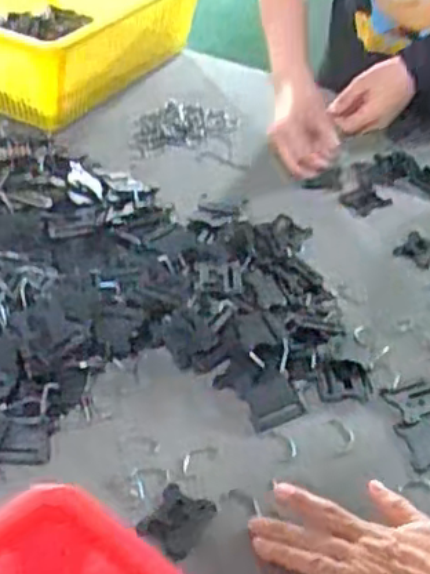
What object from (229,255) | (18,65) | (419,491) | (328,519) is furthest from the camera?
(18,65)

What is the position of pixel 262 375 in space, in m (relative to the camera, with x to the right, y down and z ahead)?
(0.042, 0.078, 0.725)

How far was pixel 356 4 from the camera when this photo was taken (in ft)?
4.036

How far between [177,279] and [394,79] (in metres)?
0.414

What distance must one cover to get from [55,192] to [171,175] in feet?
0.505

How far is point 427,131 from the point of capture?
3.767 ft

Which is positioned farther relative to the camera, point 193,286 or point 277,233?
point 277,233

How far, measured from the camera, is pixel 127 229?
34.03 inches

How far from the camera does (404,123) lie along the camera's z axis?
3.748 feet

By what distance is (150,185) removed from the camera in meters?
0.947

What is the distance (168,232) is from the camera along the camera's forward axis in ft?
2.854

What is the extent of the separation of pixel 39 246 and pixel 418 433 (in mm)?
404

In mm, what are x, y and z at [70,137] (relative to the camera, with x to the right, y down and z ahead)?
(-185, -192, 1066)

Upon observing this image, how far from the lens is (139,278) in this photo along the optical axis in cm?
79.1

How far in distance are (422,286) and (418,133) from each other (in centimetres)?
35.8

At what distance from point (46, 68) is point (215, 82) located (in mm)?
275

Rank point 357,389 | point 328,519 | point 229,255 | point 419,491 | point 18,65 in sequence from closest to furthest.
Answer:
point 328,519 → point 419,491 → point 357,389 → point 229,255 → point 18,65

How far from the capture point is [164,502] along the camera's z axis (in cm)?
62.0

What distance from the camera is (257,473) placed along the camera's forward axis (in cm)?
65.3

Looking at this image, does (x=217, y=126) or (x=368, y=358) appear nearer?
(x=368, y=358)

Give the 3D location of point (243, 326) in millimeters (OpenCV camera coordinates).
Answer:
(26, 36, 759)

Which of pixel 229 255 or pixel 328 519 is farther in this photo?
pixel 229 255

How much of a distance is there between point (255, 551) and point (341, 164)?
57.1 cm
